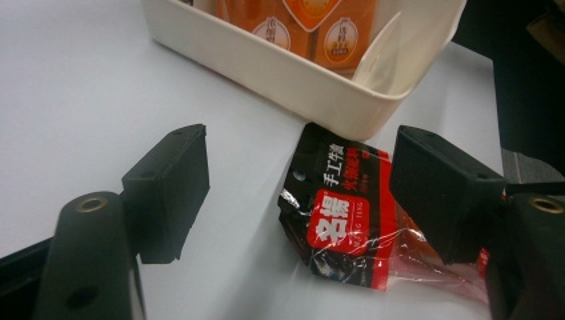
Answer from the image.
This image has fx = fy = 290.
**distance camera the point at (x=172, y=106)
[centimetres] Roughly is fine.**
21 centimetres.

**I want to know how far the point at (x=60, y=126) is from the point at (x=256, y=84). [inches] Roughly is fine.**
5 inches.

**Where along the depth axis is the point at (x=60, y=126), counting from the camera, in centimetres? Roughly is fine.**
18 centimetres.

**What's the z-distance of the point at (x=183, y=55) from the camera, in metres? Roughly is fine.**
0.25 metres.

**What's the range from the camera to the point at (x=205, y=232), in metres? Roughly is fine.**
0.16 metres.

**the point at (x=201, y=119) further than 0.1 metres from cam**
Yes.

